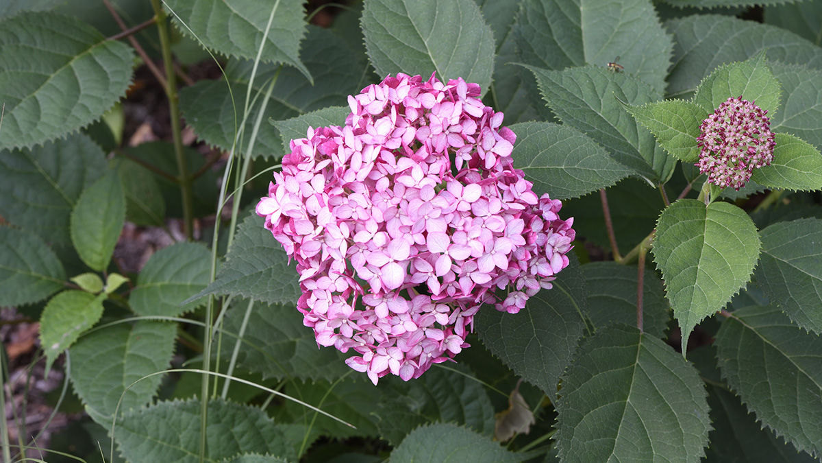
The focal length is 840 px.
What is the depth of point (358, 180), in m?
0.285
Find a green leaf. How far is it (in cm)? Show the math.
Location: (283, 98)
Edge pixels: (190, 124), (364, 58)
Size in pixels = sqrt((364 - 190)^2 + (124 - 58)^2) = 186 px
True size: about 9.7 cm
Distance from the camera = focal length * true size / size in pixels = 840 * 9.7 / 186 = 43.8 cm
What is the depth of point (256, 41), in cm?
38.2
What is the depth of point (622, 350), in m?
0.338
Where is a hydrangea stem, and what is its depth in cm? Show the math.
Location: (609, 225)
Edge pixels: (601, 188), (617, 261)
Size in pixels = sqrt((617 - 601)^2 + (261 - 188)^2) = 75 px
True size: about 3.4 cm
Distance from the camera = focal length * true size / size in pixels = 840 * 3.4 / 75 = 38.1 cm
